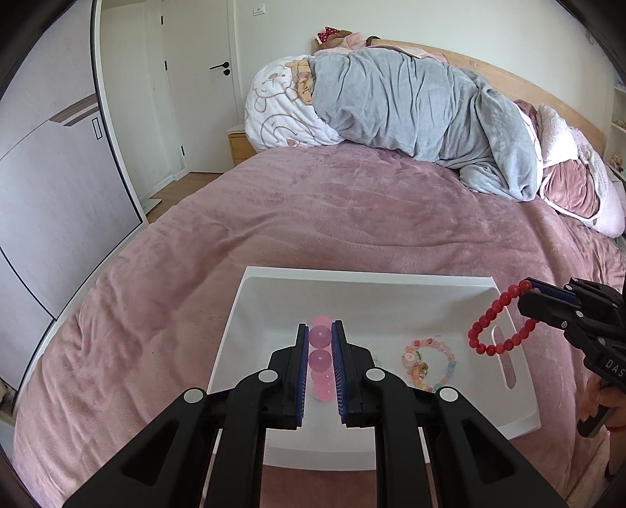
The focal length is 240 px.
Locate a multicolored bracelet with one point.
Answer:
(428,363)

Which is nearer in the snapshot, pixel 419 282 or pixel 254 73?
pixel 419 282

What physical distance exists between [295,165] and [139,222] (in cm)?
133.9

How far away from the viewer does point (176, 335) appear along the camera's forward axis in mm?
279

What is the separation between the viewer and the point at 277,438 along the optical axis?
8.25 inches

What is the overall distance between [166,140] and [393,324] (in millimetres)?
2519

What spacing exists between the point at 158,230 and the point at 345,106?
66.1cm

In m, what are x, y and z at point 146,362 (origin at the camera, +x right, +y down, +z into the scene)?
(-0.223, 0.124, 0.243)

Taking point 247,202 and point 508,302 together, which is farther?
point 247,202

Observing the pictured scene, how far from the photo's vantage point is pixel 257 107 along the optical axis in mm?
691

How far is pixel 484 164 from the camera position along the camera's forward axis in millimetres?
561

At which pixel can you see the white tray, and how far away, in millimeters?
(234,324), 208 millimeters

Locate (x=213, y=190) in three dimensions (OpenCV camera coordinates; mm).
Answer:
(-242, -190, 516)

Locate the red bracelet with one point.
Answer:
(497, 324)

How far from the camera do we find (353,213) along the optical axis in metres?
0.493

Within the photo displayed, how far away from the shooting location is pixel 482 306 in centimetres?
24.1

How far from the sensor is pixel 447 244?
0.418 m

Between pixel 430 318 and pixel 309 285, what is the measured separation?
0.157m

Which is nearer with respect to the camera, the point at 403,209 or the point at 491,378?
the point at 491,378

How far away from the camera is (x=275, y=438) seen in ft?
0.686
